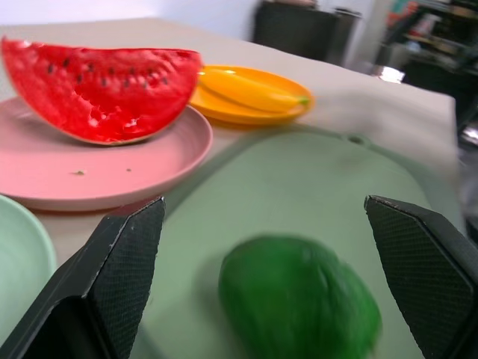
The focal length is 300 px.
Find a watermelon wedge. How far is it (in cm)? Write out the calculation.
Pixel: (113, 96)
Edges: (95, 143), (101, 49)
Size in the image = sqrt((101 - 95)**2 + (143 - 49)**2) = 94 px
Physical size ~ 7.7 cm
Distance from the camera = focal length * physical size / size in the image = 300 * 7.7 / 94 = 24.6 cm
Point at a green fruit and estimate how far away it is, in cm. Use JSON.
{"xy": [296, 303], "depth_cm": 10.4}
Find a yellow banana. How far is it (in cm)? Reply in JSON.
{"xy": [252, 93], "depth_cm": 37.8}
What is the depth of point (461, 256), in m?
0.06
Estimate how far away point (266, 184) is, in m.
0.24
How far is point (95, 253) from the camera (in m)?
0.06
